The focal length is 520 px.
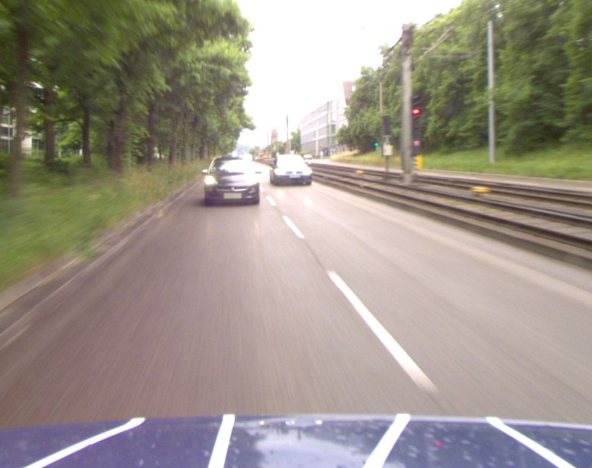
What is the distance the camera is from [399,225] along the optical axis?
1169 cm

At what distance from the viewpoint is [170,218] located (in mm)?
13349

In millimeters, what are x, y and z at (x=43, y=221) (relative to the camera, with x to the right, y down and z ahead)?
(-3809, -158, 7368)

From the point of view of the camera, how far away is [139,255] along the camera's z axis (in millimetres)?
8612

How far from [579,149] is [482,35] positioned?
15389 mm

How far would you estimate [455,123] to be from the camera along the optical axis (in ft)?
162

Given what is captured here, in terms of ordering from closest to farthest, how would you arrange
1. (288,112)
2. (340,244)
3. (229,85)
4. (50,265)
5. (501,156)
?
(50,265) < (340,244) < (229,85) < (501,156) < (288,112)

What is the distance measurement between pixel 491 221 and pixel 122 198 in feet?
28.5

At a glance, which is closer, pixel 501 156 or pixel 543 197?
pixel 543 197

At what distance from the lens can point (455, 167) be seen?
43959 mm

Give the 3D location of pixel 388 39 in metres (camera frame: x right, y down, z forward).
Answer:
(12.72, -27.16, 71.31)

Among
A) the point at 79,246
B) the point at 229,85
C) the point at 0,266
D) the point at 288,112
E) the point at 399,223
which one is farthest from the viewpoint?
the point at 288,112

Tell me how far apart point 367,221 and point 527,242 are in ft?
11.5

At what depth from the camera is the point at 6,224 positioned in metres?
6.42

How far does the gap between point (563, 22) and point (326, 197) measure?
82.2 ft

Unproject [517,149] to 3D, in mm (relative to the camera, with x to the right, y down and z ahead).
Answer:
(15631, -6266, 39054)

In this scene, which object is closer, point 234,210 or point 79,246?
point 79,246

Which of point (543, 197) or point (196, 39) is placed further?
point (543, 197)

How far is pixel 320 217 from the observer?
42.9 ft

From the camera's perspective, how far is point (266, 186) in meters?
23.9

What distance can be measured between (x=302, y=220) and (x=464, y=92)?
42237 millimetres

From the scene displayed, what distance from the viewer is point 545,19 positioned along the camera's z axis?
117 ft

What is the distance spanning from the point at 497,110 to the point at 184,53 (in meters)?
28.1
